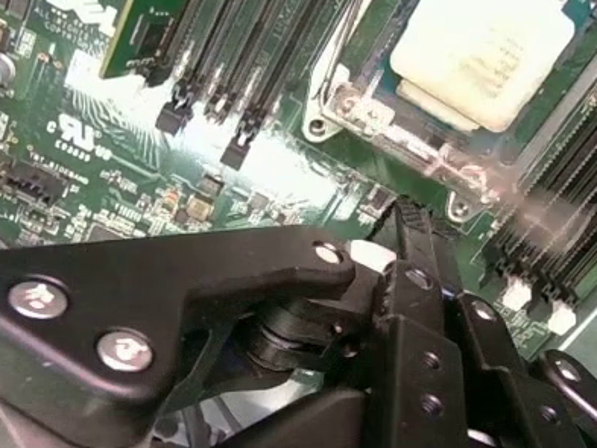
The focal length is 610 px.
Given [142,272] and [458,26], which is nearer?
[142,272]

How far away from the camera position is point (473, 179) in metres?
0.193

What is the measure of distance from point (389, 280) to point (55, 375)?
6.9 cm

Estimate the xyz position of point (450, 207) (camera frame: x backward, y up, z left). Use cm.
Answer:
(-20.3, 0.6, -5.2)

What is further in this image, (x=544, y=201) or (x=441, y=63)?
(x=544, y=201)

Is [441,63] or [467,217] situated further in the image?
[467,217]

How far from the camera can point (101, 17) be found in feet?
0.610

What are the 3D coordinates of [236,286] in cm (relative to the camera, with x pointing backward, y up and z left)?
(-9.4, -1.0, 0.9)

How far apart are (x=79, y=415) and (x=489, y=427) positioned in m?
0.061

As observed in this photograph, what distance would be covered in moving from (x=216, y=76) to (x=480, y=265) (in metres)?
0.110

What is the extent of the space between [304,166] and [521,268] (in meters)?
0.081

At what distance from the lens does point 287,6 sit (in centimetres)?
17.8

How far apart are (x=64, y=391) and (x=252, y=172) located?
142mm

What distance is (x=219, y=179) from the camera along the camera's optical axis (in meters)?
0.205

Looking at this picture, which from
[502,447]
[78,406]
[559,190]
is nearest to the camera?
[78,406]

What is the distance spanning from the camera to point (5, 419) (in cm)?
6.8

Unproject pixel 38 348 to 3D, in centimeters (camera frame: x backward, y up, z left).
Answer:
(-6.6, -1.3, 2.7)

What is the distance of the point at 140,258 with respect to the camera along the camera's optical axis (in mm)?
88

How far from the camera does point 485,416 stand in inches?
3.75

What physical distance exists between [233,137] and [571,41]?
0.350 ft

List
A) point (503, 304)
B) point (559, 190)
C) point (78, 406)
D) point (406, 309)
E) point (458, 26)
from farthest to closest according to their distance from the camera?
point (503, 304)
point (559, 190)
point (458, 26)
point (406, 309)
point (78, 406)

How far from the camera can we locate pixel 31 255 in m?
0.078

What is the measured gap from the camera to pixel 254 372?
0.346ft
